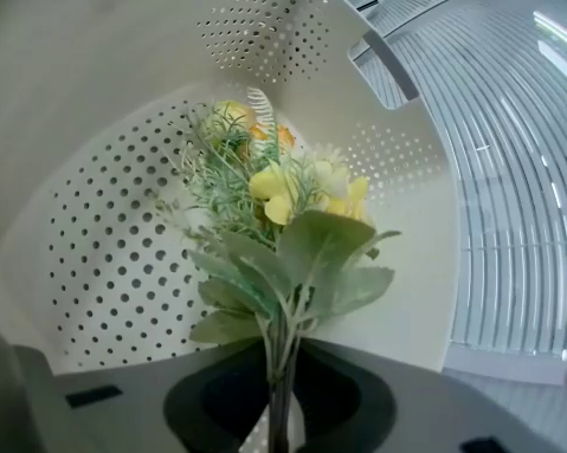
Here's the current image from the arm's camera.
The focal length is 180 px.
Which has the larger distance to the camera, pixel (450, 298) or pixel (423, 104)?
pixel (423, 104)
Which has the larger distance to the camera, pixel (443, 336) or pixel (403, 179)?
pixel (403, 179)
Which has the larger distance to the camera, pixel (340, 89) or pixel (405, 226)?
pixel (340, 89)
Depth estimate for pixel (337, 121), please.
17.9 centimeters
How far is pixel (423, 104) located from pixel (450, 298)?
16.0 centimeters
